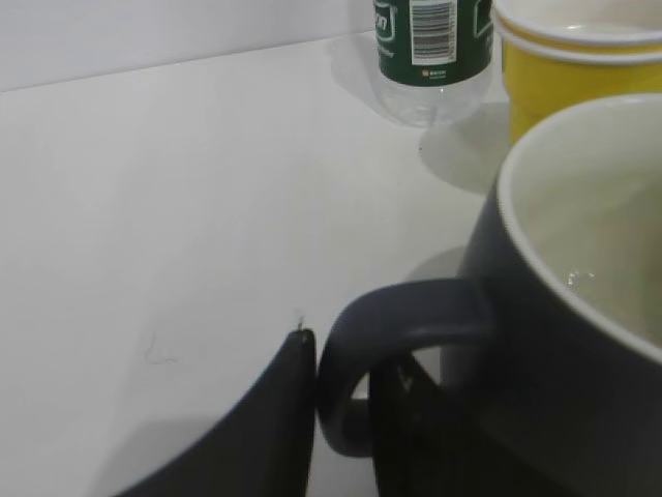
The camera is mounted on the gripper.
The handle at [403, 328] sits 1.5 in from the gripper's fingertips.
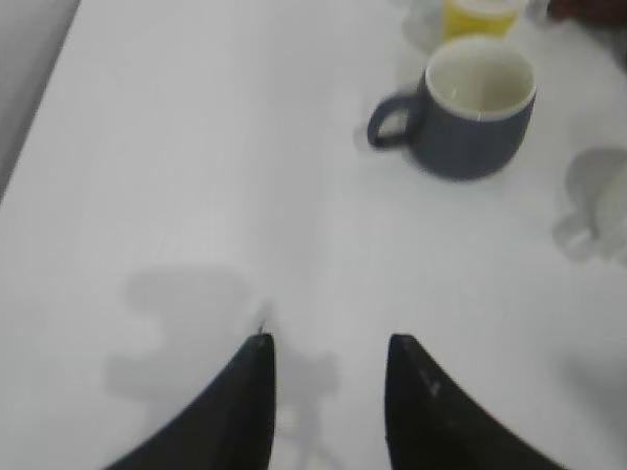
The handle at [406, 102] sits 11.5 in from the gripper's fingertips.
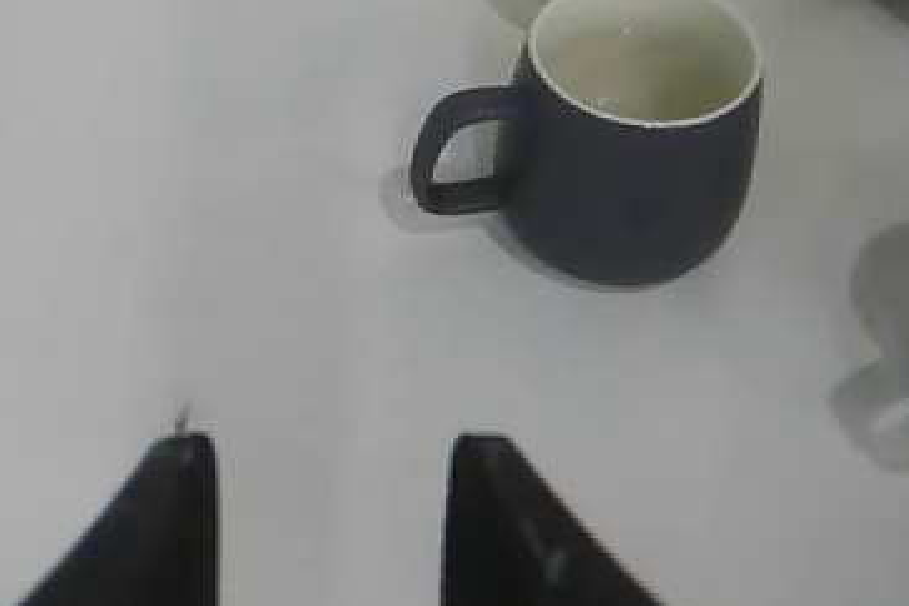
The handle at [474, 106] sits 12.3 in from the gripper's fingertips.
